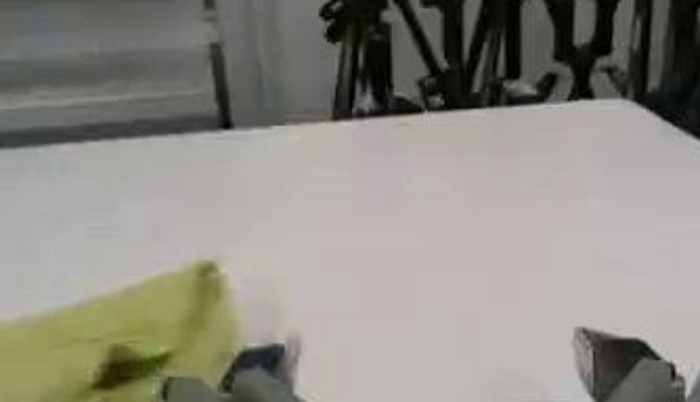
The surface at 493,26 is at a depth of 1.25 m.
The actual distance between the surface at 353,47 and the surface at 367,55 is close to 0.08 m.
Depth comparison of the surface at 367,55 and the surface at 55,179: the farther is the surface at 367,55.
In this image, the depth of the surface at 156,74 is roughly 1.25 m.
The straight-line distance between the surface at 589,30 and the surface at 55,179 is 1.16 m.
From the lens, the surface at 589,30 is about 1.42 m away.
Comparing how far the surface at 74,11 and the surface at 353,47 are from the camera, the nearer is the surface at 353,47.
The real-world distance between the surface at 156,74 and the surface at 493,26 is approximately 0.60 m.
